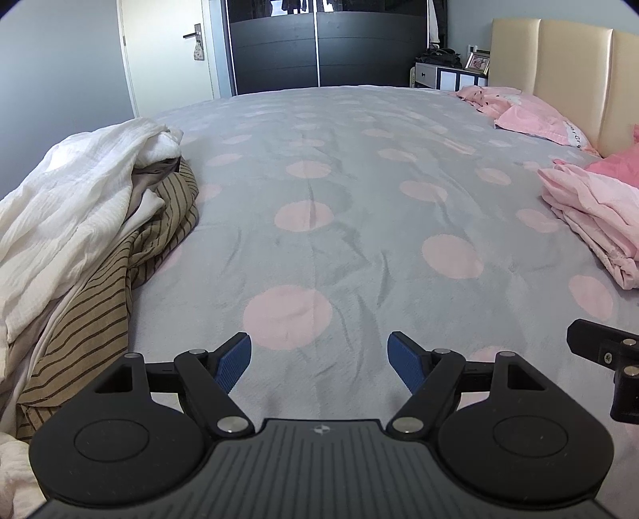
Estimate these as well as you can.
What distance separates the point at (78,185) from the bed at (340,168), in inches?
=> Approximately 15.2 inches.
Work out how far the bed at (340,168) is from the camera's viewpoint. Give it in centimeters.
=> Roughly 46.6 centimeters.
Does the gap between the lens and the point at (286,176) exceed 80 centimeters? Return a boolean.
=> False
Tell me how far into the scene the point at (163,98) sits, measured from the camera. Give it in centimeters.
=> Somewhere near 199.9 centimeters.
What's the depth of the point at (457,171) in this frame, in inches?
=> It's roughly 18.1 inches from the lens.
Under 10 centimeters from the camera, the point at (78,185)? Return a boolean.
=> False
